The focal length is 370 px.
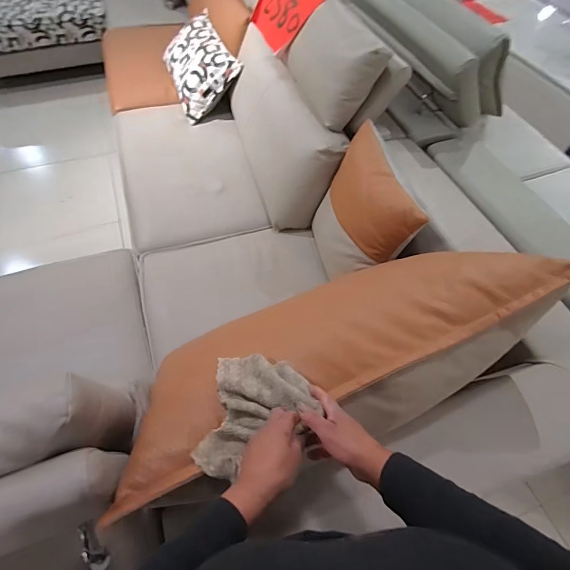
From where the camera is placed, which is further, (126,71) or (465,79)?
(126,71)

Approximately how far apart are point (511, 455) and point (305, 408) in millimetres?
485

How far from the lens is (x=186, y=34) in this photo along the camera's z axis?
1817 millimetres

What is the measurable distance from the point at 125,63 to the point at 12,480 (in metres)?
2.14

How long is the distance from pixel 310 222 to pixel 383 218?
0.38m

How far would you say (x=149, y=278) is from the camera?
126.9cm

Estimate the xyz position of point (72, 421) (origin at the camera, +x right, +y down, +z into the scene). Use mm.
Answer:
(-269, 173, 464)

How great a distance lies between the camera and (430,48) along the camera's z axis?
4.073 feet

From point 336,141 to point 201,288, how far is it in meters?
0.65

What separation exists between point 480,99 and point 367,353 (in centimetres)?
107.0

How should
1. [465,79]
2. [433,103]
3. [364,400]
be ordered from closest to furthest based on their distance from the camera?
[364,400], [465,79], [433,103]

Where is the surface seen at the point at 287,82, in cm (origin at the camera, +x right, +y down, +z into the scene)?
(0.7, -76.2, 138.3)

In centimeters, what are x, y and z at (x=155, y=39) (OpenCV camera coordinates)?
(-74.3, -140.6, 207.9)

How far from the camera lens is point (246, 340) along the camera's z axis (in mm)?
735

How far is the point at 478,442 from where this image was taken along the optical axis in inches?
28.96

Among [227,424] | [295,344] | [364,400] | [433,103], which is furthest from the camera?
[433,103]

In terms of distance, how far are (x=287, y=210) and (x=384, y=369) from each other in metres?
0.81

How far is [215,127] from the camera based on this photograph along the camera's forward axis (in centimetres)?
172.0

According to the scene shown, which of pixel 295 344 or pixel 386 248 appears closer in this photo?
pixel 295 344

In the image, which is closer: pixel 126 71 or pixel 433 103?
pixel 433 103

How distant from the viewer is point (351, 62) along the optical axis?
3.447ft

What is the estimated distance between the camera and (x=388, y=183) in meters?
1.00

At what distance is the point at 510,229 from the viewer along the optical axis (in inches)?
42.52
